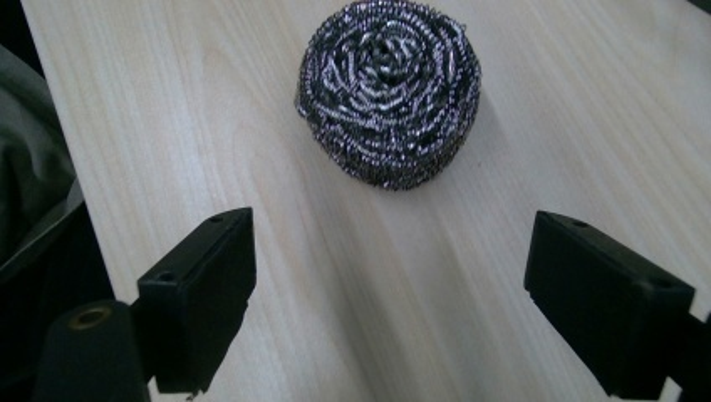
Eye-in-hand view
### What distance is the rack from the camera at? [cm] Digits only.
can't see any rack

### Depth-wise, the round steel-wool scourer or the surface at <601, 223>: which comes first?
round steel-wool scourer

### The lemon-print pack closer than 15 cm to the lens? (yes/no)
not in this picture

